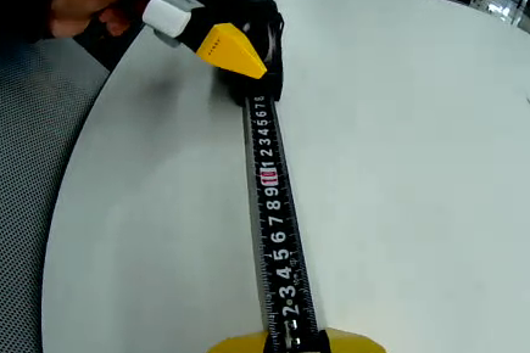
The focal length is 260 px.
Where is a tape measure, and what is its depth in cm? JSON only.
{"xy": [288, 306], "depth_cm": 11.9}
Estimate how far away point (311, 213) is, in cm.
15.8
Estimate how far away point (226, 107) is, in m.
0.21
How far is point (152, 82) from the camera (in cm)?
23.8
